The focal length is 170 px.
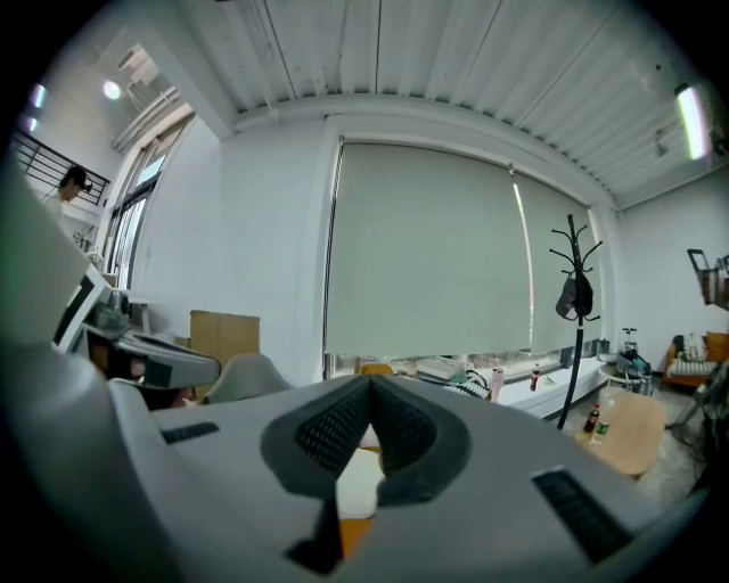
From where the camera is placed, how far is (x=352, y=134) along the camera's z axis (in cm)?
120.1

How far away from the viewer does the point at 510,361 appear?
1.25 m

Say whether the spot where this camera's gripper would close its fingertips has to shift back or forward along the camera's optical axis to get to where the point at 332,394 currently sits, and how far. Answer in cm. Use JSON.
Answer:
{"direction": "back", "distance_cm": 3.1}

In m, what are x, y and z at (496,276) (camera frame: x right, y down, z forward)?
(1.006, -0.122, 1.213)

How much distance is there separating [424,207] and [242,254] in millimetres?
1369

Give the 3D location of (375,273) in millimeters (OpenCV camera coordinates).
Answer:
(31, -121, 1195)

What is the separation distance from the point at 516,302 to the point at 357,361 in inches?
53.81

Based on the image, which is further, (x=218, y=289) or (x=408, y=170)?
(x=408, y=170)

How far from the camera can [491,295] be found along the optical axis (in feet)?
3.94

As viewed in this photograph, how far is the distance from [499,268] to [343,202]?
4.442 ft

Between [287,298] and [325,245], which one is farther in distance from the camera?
[325,245]

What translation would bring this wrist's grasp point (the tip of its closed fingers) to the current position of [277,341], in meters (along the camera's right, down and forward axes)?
(-0.565, 0.252, 0.855)

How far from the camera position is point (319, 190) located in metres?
1.03

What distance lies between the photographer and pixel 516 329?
1.19 meters

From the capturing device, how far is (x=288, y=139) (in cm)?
107.6

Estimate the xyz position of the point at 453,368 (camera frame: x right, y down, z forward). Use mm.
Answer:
(392, 365, 732)

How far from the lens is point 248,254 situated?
1000mm

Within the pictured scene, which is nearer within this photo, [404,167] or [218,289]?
[218,289]

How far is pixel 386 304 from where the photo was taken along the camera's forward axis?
118.3cm

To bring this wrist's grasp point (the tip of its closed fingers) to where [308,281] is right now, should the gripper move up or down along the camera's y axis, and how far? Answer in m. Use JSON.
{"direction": "up", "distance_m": 0.108}

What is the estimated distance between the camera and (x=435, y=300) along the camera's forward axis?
1.19 metres

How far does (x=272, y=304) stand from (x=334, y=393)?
1.08 m

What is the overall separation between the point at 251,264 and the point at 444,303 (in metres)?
1.36

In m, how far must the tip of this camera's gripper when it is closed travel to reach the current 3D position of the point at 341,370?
1.28

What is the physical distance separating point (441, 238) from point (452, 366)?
90.3 centimetres
